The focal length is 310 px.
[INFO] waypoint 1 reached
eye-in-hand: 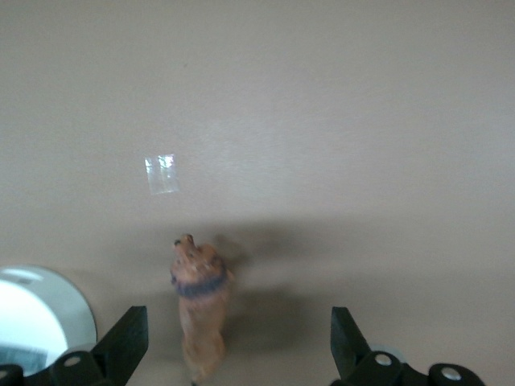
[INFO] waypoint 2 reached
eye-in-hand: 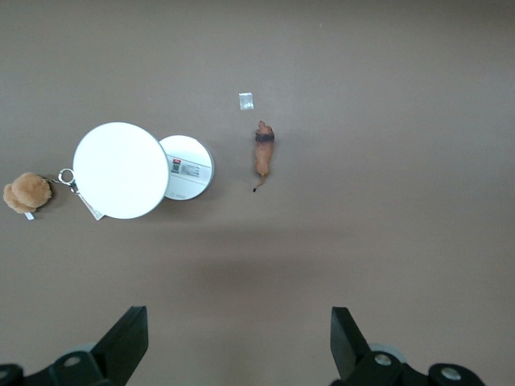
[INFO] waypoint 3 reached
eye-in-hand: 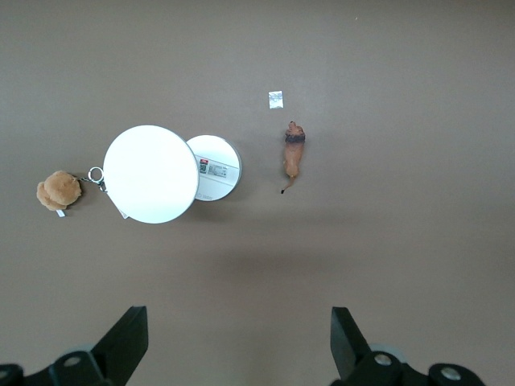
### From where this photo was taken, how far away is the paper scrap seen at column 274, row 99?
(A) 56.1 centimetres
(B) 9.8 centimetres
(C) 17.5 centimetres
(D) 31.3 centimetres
(A) 56.1 centimetres

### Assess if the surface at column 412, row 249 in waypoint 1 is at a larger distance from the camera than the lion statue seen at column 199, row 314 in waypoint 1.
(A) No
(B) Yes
(B) Yes

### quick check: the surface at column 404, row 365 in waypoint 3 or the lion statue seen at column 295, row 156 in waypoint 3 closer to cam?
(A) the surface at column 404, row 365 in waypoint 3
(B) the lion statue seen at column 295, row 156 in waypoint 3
(A) the surface at column 404, row 365 in waypoint 3

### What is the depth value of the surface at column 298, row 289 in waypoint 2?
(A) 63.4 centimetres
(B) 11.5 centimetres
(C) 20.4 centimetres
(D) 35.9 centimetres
(A) 63.4 centimetres

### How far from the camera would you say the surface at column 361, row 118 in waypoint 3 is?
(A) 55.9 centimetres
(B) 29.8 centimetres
(A) 55.9 centimetres

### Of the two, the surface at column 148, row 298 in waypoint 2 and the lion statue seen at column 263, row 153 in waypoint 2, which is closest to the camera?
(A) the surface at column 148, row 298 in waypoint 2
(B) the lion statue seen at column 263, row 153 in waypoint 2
(B) the lion statue seen at column 263, row 153 in waypoint 2

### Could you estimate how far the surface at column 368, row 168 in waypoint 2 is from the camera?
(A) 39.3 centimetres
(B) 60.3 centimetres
(B) 60.3 centimetres

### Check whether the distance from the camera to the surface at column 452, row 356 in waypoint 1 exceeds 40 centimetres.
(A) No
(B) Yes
(A) No

